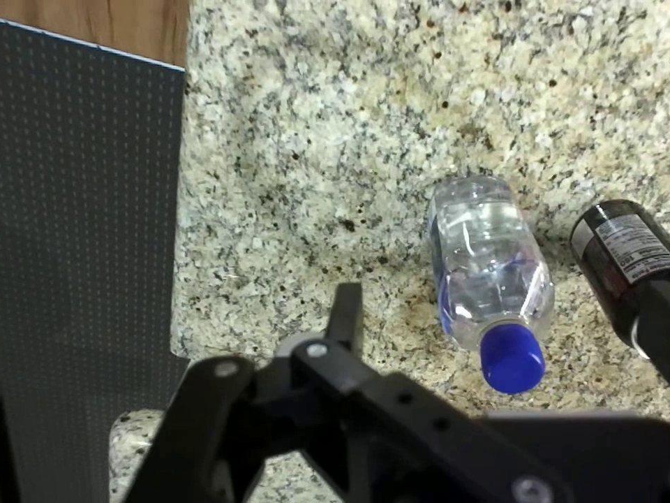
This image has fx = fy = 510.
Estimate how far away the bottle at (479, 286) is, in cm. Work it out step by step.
Actual size ≈ 6.2 cm
Endpoints: (436, 292), (550, 277)
Size in pixels = sqrt((550 - 436)^2 + (292 - 277)^2) = 115 px
Distance from the camera = focal length * actual size / size in pixels = 510 * 6.2 / 115 = 27.5 cm
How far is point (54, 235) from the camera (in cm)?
137.7
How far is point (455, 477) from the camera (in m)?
0.072
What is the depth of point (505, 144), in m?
0.374
